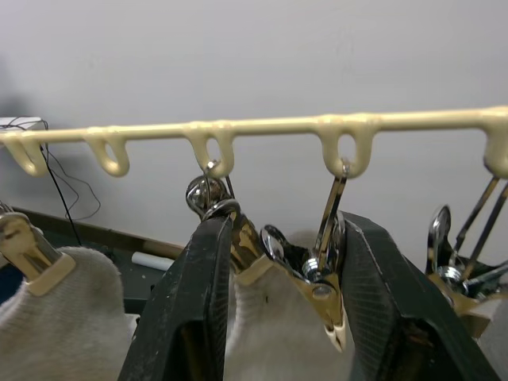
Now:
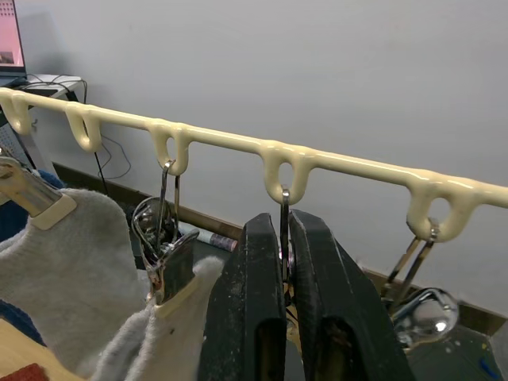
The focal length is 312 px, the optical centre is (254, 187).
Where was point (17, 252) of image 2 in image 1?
moved
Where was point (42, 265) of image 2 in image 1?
moved
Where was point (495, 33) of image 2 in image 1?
[442, 47]
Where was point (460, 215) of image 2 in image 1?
moved
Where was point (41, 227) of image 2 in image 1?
moved
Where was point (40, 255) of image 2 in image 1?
moved
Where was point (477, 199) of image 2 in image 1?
moved
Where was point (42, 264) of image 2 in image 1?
moved
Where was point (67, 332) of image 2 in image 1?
out of view
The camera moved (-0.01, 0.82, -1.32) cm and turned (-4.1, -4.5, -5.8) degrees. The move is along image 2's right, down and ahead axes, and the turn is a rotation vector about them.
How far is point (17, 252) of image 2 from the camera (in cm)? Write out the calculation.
Same point in image 1: it moved, so can't triangulate
Depth ≈ 14.9 cm
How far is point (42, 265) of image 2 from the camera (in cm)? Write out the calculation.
Same point in image 1: it moved, so can't triangulate
Depth ≈ 15.7 cm
